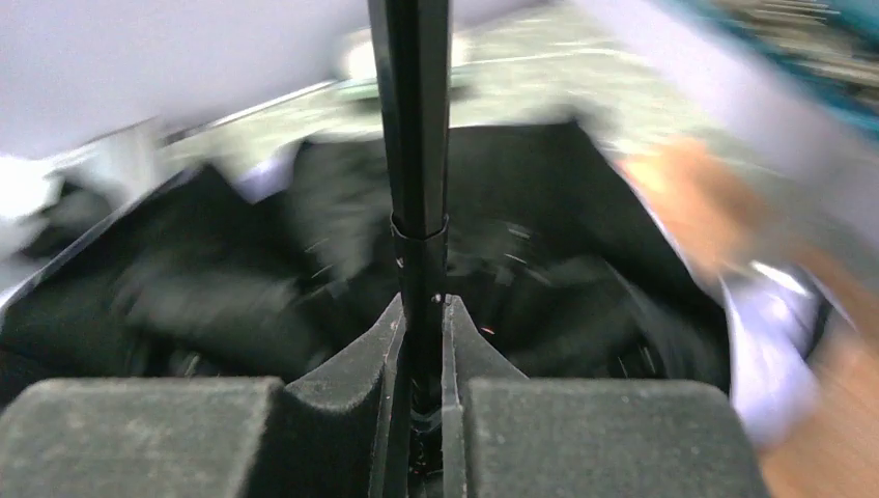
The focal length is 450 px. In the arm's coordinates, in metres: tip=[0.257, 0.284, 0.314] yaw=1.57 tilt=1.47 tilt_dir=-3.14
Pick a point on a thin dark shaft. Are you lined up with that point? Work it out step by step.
Thin dark shaft: at (416, 196)
Going straight down, the gripper lands at: (463, 458)
Offset right in the image: about 0.006 m (as if seen from straight overhead; perspective puts the point's pixel left of the landing spot)
Offset up in the image: about -0.020 m (as if seen from straight overhead; perspective puts the point's pixel above the landing spot)
Image right, in the arm's axes = (cos(yaw), sin(yaw)) = (cos(1.57), sin(1.57)) = (0.001, 1.000)
Image up, in the arm's axes = (-sin(yaw), cos(yaw)) = (-1.000, 0.001)
Move = offset right * image right + offset up * image up = 0.006 * (0.001, 1.000) + (-0.020) * (-1.000, 0.001) = (0.020, 0.006) m
Target = tip + move = (0.257, 0.284) + (0.020, 0.006) = (0.277, 0.290) m
Length of the move = sqrt(0.020^2 + 0.006^2) = 0.021 m
Lined up (within 0.02 m)? 0.021 >= 0.02, so no
